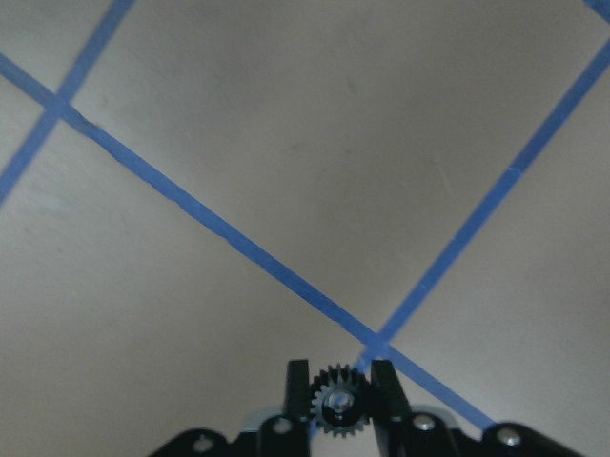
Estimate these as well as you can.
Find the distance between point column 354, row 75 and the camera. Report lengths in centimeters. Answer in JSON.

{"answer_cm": 25.6}

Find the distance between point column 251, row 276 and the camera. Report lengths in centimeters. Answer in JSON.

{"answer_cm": 27.4}

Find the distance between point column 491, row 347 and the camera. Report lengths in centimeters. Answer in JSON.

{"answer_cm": 28.0}

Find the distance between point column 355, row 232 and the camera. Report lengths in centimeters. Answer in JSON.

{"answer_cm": 27.0}

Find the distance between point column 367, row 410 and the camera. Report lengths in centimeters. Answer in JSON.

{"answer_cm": 14.1}

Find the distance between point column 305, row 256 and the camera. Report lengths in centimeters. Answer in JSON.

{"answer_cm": 27.2}

